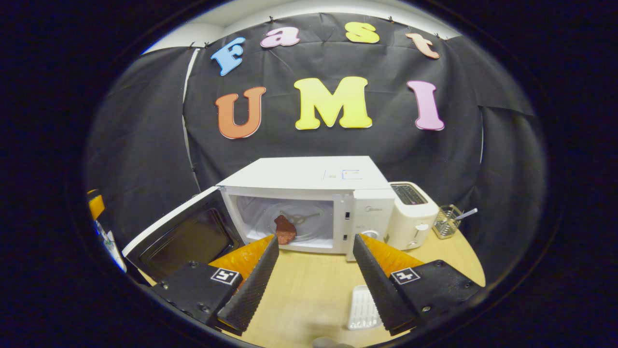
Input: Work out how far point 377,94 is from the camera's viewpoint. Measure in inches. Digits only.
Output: 22.7
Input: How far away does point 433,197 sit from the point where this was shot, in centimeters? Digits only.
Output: 65.1
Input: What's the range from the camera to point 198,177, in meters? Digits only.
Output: 0.895
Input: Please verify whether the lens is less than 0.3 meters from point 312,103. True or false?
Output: False.
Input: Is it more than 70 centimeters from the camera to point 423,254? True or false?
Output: False.
